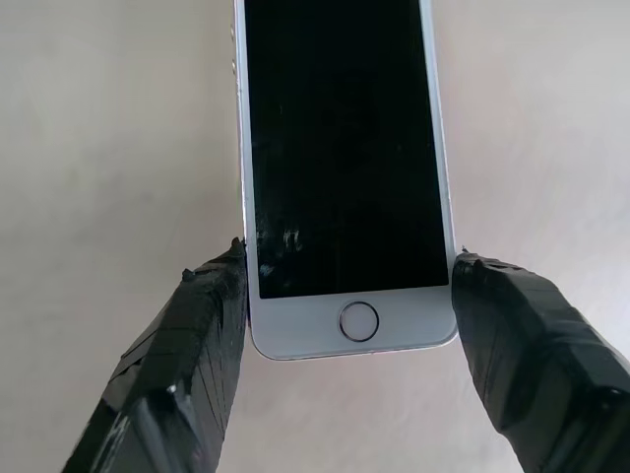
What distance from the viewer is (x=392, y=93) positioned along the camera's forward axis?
0.340 feet

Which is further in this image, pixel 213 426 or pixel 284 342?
pixel 284 342

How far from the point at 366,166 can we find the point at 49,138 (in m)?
0.095

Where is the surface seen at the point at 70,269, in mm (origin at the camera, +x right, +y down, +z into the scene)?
(-71, 10, 115)

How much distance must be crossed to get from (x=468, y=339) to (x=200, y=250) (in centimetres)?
7.8

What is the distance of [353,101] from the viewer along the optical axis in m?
0.103

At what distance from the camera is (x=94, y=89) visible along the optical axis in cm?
11.8

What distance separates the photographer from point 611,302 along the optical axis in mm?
134

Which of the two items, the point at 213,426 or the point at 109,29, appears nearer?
the point at 213,426

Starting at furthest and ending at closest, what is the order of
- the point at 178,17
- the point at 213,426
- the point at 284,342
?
the point at 178,17
the point at 284,342
the point at 213,426

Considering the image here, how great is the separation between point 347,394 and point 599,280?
9.7cm

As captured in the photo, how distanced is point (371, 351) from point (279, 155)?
5.6 centimetres

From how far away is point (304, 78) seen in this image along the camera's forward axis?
103 mm

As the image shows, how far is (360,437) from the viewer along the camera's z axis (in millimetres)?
119

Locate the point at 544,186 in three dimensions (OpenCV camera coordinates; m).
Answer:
(0.083, -0.017, 0.136)

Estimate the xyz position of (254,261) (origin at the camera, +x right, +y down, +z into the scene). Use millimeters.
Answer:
(-14, 6, 98)

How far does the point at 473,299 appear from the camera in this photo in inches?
3.43

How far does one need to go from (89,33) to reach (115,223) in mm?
59

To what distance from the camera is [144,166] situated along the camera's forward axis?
119 mm

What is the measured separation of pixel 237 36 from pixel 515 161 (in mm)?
101

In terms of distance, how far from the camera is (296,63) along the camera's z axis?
10.3cm

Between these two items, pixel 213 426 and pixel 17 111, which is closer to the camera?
pixel 213 426

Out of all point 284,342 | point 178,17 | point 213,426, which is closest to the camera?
point 213,426
